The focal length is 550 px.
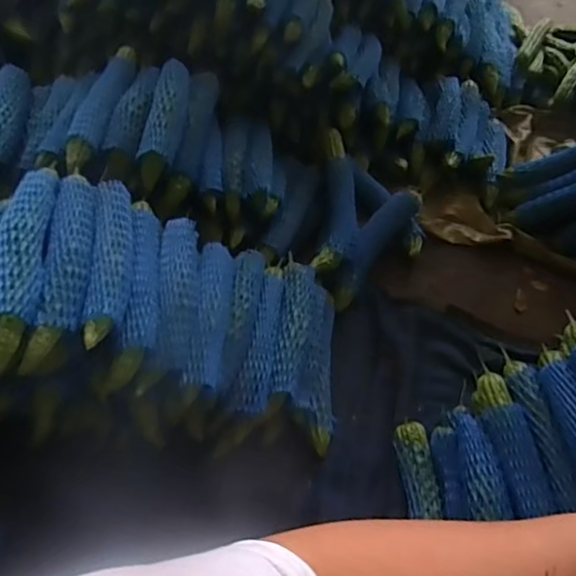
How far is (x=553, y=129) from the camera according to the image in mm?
1340

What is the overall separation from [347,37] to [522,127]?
18.22 inches

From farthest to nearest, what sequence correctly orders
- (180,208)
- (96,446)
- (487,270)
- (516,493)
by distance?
(487,270) > (180,208) > (96,446) > (516,493)

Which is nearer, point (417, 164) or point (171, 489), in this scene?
point (171, 489)

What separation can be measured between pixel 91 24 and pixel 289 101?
16.05 inches

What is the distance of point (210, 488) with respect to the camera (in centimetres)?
80.0

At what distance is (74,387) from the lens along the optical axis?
2.536ft

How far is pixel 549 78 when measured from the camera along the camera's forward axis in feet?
4.365

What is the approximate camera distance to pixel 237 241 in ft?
3.213

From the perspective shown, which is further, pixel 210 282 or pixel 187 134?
pixel 187 134

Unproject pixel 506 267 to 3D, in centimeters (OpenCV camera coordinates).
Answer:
(42.6, -4.1, 107.0)

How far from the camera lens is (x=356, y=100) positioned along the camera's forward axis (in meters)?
1.118

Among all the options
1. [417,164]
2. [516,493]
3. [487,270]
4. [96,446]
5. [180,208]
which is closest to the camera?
[516,493]

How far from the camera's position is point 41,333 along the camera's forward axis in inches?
24.90

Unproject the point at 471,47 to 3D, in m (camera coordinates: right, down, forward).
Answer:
(0.441, -0.580, 1.321)

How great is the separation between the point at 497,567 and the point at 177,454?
1.952ft

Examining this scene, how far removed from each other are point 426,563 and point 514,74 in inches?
52.77

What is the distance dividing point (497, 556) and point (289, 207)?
0.827 meters

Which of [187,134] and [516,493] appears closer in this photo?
[516,493]

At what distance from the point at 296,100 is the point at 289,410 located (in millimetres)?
624

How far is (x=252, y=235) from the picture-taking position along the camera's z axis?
0.992 m

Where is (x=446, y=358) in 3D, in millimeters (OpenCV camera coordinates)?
(261, 117, 907)

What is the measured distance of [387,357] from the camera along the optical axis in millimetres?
910
